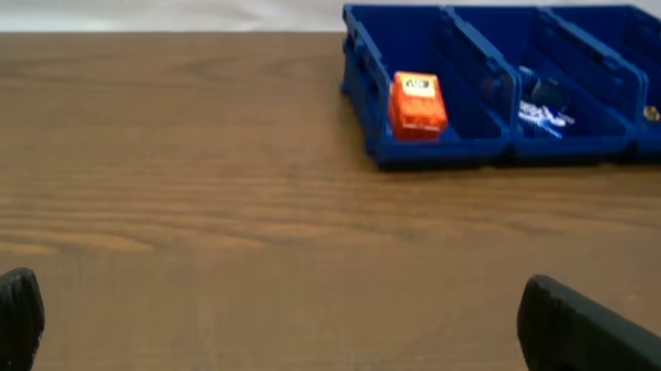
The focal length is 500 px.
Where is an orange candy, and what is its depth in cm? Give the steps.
Pixel: (419, 113)
Edge pixels: (390, 106), (443, 106)
Size in the image = 443 - 390 = 53 px
Real size ≈ 4.1 cm
Depth = focal length * real size / size in the image = 500 * 4.1 / 53 = 38.7 cm
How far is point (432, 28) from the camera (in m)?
0.472
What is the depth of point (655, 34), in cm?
44.9
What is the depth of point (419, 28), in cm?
47.4
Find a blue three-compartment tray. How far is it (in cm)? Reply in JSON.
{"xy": [561, 34], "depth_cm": 44.2}
